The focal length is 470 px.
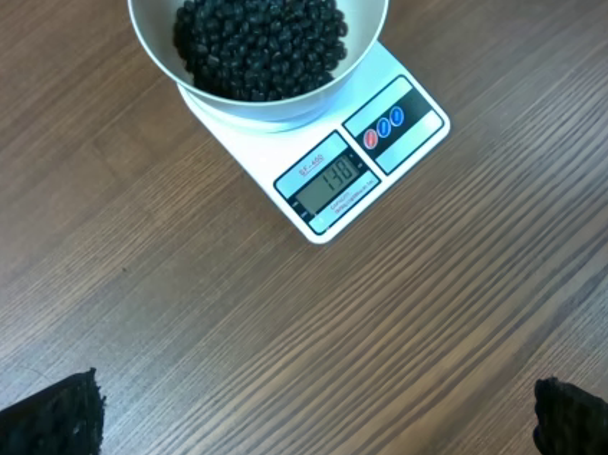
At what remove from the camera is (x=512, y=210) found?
0.38 meters

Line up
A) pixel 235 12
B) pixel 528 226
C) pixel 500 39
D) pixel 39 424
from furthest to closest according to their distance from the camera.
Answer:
pixel 500 39 > pixel 528 226 > pixel 235 12 > pixel 39 424

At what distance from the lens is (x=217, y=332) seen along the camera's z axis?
364 mm

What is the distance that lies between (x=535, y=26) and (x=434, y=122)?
143 mm

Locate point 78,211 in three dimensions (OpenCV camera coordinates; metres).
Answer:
(-0.180, -0.013, 0.383)

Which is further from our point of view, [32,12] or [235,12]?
[32,12]

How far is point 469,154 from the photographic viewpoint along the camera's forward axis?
38.6 cm

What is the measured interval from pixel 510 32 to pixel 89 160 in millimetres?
378

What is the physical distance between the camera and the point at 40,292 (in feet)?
1.22

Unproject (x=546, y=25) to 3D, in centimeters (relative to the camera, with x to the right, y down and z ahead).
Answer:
(21.8, -18.2, 40.7)

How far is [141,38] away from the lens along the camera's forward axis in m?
0.29

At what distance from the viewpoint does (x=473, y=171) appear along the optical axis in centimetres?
38.4

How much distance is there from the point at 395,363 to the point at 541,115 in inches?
9.65

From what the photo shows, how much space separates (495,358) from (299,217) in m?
0.19

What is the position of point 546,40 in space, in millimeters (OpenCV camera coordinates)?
(217, -167, 404)

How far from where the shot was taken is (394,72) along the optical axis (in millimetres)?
377

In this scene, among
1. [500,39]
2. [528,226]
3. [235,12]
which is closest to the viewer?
[235,12]

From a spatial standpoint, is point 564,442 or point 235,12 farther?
point 235,12

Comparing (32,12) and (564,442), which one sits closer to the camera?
(564,442)

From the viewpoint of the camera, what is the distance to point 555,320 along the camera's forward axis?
36.1 cm

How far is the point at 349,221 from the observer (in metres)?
0.36

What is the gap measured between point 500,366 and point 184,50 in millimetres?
341

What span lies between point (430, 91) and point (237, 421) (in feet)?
1.02
